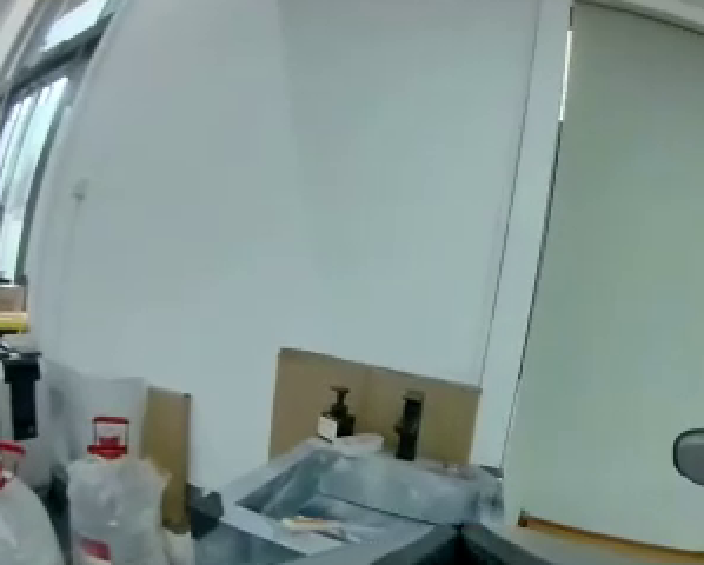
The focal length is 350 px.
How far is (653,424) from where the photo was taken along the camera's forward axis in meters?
0.77

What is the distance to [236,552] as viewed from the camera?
0.46 metres

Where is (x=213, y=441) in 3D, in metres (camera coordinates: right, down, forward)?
(-0.498, 0.521, 1.156)

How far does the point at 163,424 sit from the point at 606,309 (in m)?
1.53

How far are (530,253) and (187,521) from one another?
145.1 cm

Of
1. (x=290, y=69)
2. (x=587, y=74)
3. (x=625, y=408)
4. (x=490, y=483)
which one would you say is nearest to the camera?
(x=490, y=483)

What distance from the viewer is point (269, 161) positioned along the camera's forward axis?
48.06 inches

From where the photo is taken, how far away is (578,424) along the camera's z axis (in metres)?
0.86

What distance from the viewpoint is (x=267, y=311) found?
1133mm

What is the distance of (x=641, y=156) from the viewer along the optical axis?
2.968 feet

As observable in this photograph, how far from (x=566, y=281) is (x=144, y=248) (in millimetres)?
1514

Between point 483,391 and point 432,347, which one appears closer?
point 483,391

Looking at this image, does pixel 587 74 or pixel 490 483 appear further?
pixel 587 74

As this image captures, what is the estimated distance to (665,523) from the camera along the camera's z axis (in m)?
0.68

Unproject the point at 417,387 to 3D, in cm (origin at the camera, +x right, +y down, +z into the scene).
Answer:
(16.8, 27.6, 90.0)

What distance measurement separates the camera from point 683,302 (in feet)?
2.60

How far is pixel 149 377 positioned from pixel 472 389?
117.5 cm

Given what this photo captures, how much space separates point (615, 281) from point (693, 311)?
287 mm

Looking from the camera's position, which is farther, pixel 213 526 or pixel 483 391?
pixel 483 391

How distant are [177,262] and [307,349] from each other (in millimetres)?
618

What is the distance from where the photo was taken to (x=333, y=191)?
1114 millimetres

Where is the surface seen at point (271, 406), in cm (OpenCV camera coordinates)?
(-25.9, 37.4, 108.3)

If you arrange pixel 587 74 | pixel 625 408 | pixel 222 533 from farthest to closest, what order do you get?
pixel 587 74
pixel 625 408
pixel 222 533
